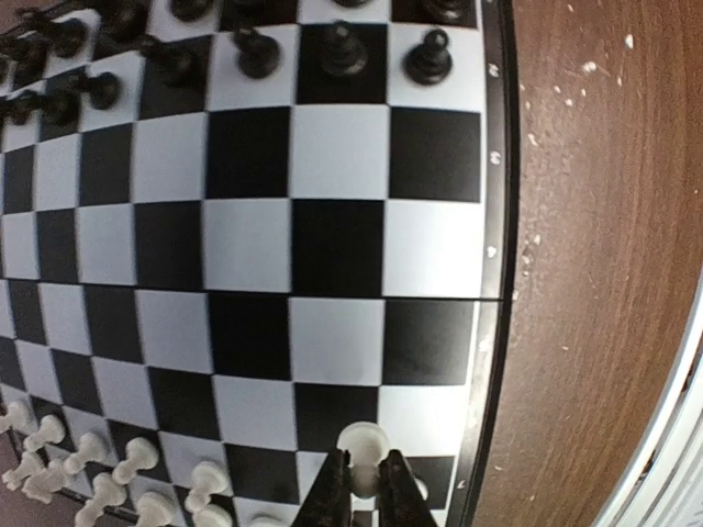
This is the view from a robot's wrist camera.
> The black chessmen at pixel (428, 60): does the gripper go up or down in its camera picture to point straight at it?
up
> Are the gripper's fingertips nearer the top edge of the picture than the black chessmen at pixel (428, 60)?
no
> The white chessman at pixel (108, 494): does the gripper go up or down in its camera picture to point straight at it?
down
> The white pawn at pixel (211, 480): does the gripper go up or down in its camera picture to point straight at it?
down
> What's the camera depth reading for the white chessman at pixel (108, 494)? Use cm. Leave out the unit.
13.4
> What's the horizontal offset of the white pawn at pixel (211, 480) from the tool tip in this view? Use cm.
left 6.7
